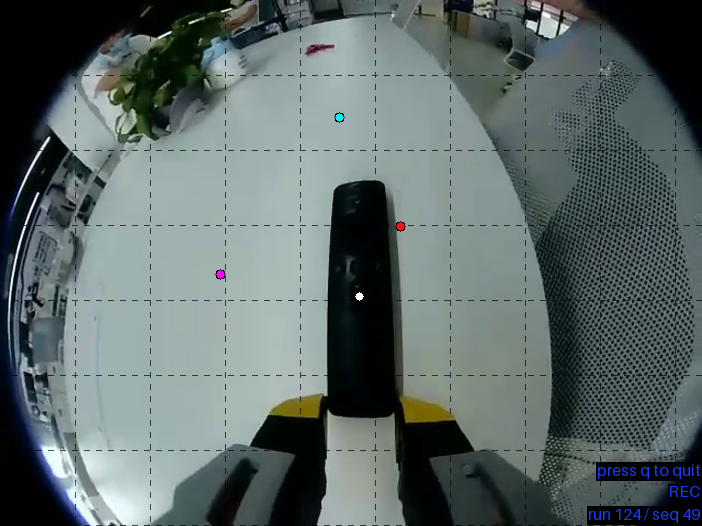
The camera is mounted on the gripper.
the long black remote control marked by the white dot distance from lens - 12.3 centimeters.
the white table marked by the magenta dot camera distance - 16.5 centimeters.
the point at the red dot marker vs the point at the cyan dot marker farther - The point at the cyan dot marker.
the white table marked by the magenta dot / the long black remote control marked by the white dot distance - 12.4 centimeters.
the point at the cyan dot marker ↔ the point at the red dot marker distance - 15.7 centimeters.
